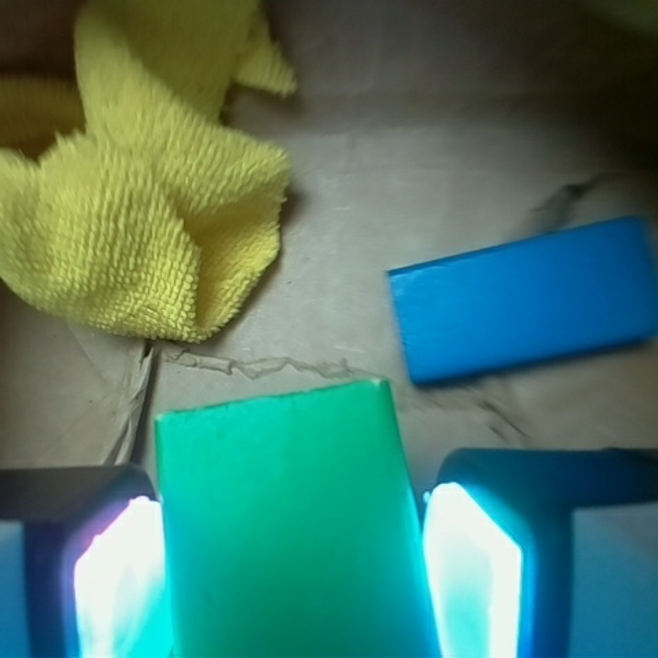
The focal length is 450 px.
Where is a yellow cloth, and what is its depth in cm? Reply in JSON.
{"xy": [119, 209], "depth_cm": 10.7}
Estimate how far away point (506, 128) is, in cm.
12.1
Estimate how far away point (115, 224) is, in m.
0.108
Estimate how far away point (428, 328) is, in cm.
11.2
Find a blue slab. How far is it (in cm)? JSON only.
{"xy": [576, 291], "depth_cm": 10.5}
